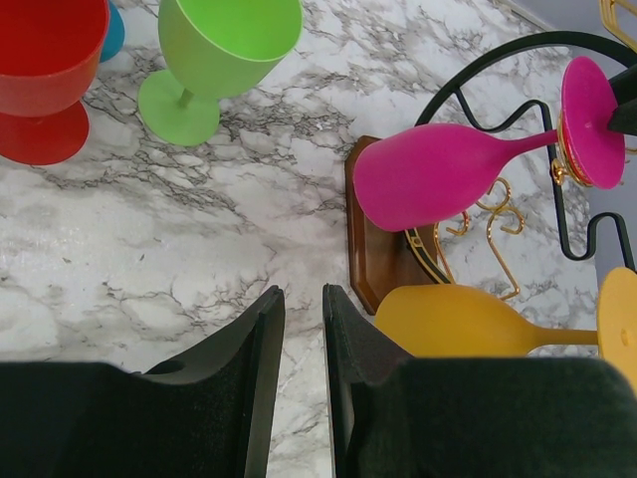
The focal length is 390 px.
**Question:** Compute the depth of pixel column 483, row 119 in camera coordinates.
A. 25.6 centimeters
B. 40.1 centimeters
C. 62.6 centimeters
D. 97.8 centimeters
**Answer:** C. 62.6 centimeters

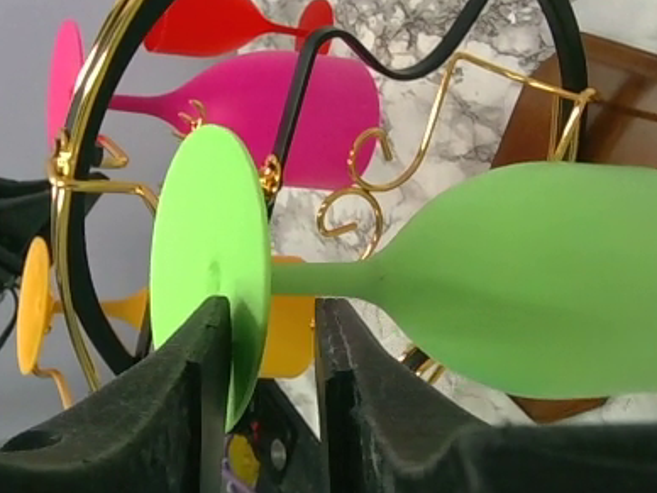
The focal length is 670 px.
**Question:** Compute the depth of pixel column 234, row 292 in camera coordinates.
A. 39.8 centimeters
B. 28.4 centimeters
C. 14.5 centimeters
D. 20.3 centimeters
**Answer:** C. 14.5 centimeters

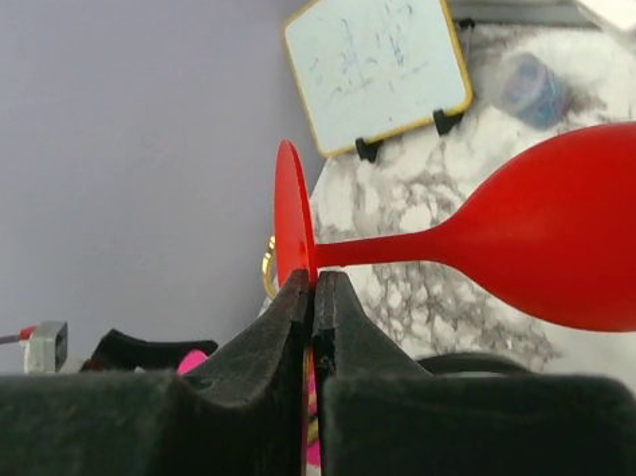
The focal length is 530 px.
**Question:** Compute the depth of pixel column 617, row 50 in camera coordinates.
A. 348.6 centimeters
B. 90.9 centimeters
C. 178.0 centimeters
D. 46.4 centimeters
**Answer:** D. 46.4 centimeters

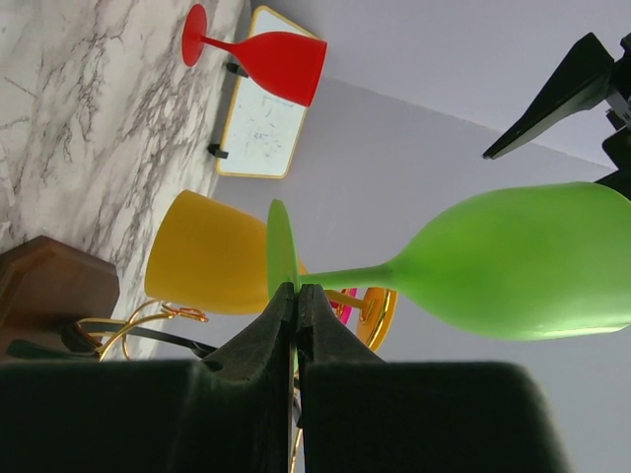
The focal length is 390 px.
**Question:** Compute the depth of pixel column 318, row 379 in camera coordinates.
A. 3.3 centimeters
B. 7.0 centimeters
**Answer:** A. 3.3 centimeters

